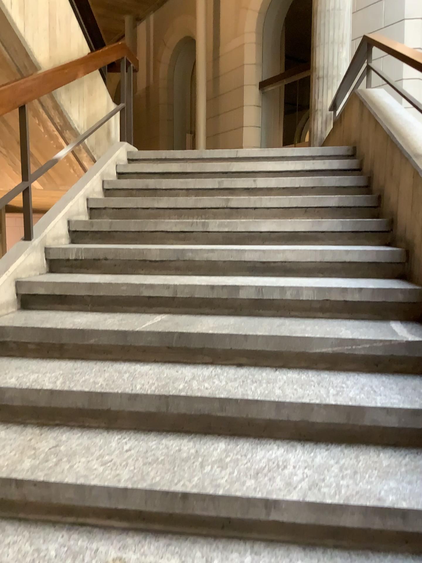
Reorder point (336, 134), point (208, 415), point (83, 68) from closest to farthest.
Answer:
1. point (208, 415)
2. point (83, 68)
3. point (336, 134)

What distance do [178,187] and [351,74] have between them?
2.09 m

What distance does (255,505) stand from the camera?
1.27 metres

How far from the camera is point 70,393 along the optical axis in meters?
1.68

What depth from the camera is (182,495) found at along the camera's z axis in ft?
4.27

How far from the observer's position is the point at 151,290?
7.59ft

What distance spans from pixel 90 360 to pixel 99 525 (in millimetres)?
716

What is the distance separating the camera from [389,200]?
2801mm

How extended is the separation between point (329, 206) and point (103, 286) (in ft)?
5.38

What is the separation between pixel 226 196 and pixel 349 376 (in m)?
1.94

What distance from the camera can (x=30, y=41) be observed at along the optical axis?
111 inches

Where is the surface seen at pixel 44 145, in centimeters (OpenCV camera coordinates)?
(-127, -100, 358)

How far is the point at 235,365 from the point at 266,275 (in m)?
0.66

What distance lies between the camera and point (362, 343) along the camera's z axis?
1.87 metres

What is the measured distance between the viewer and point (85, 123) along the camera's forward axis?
3.64 metres

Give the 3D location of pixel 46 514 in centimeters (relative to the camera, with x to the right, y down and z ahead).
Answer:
(-49, 72, 140)

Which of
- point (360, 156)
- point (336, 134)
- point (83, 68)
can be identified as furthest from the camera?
point (336, 134)

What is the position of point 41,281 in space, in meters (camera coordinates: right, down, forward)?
(-0.85, 0.03, 2.37)

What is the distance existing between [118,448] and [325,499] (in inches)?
26.1

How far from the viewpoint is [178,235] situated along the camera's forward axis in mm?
2947

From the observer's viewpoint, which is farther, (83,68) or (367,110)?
(367,110)

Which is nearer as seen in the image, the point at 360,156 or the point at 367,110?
the point at 367,110

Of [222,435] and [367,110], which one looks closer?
[222,435]
